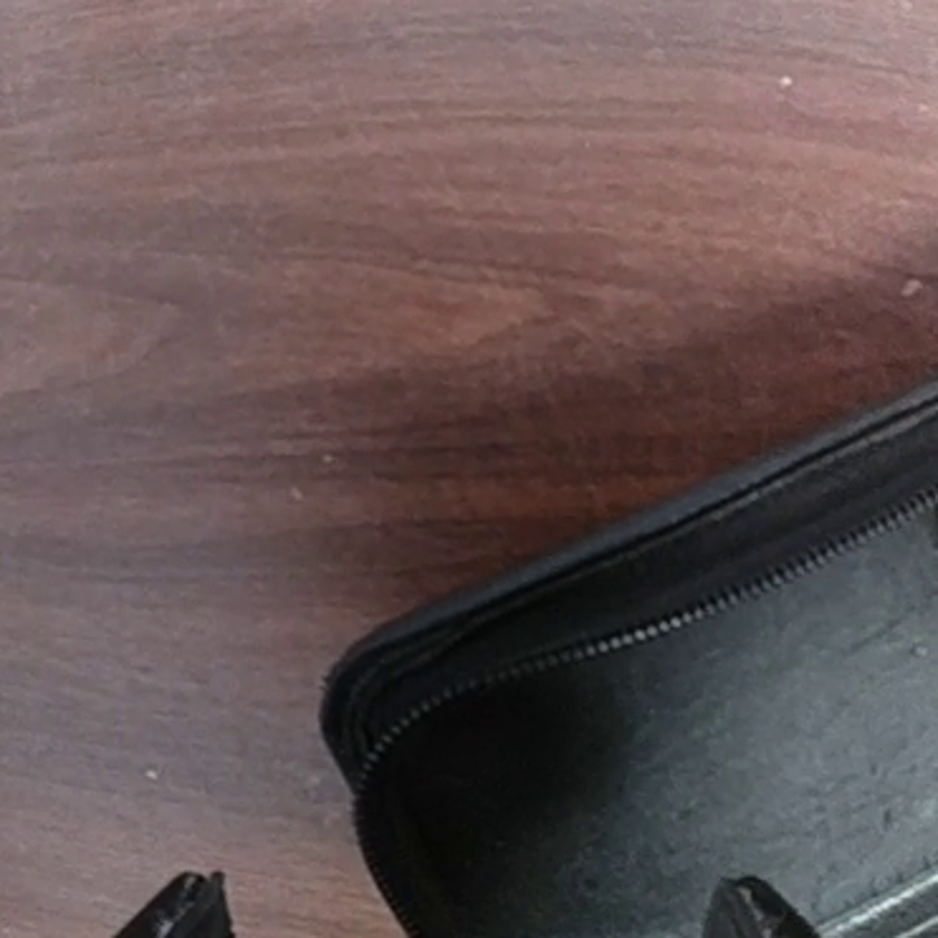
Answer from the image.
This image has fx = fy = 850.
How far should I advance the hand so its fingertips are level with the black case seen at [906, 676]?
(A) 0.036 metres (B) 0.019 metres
A
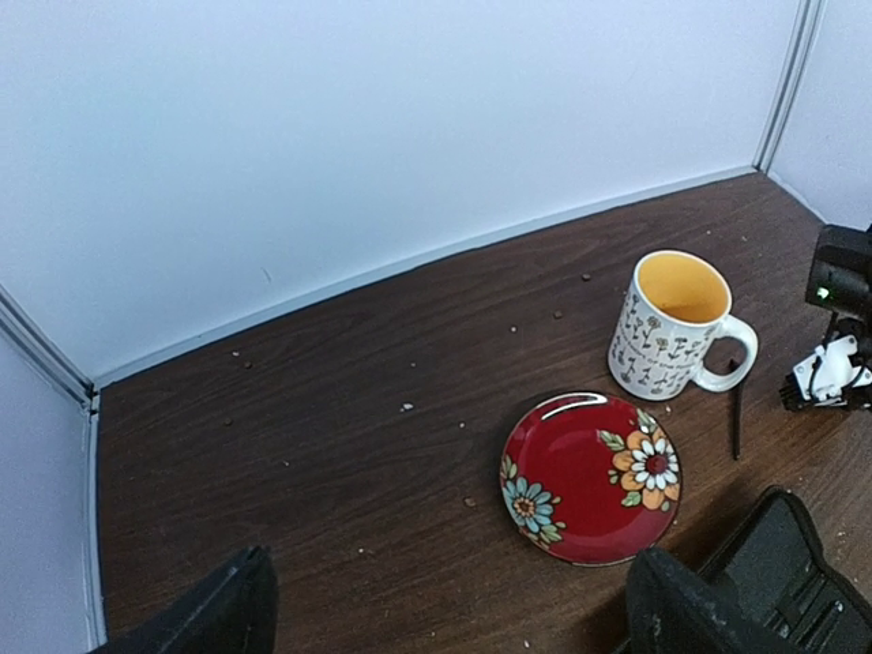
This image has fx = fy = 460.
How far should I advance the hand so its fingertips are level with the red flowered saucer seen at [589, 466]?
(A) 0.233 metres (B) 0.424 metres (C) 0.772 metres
A
